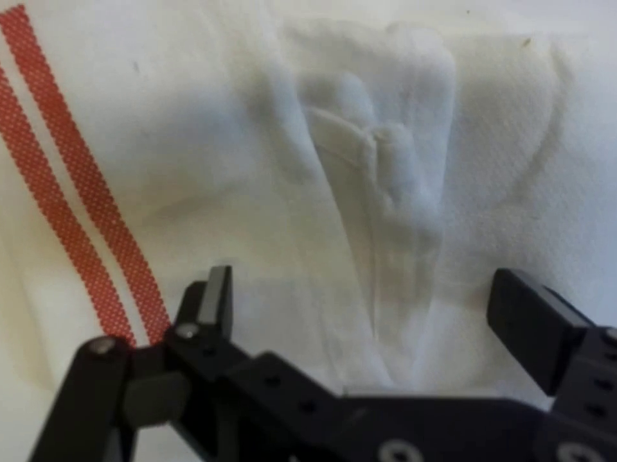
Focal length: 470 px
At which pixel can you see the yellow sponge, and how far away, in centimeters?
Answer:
I'd need a view that shows the yellow sponge, and this one doesn't.
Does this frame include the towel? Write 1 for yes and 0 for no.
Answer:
1
